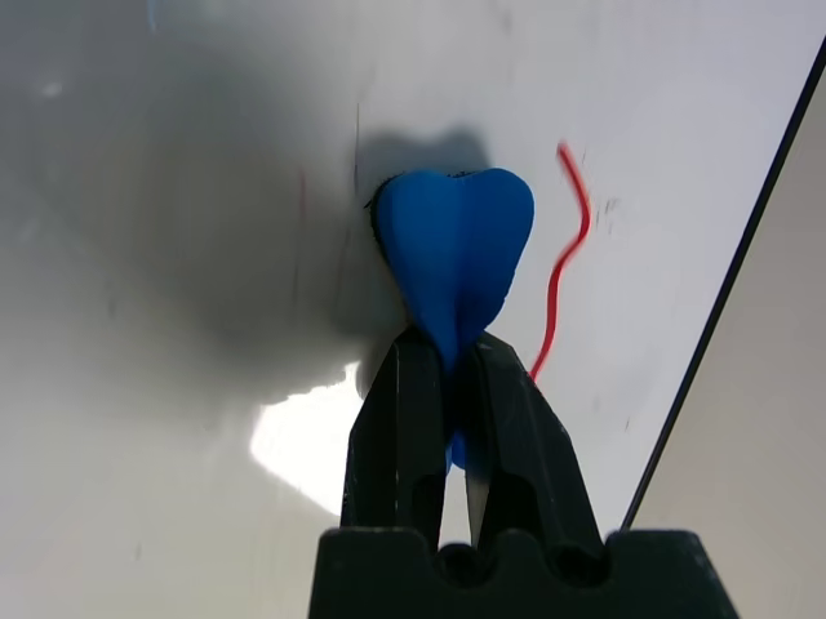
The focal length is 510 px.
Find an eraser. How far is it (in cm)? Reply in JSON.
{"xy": [453, 258], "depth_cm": 11.1}
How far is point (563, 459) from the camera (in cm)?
8.3
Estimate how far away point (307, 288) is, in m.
0.122
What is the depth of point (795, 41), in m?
0.152
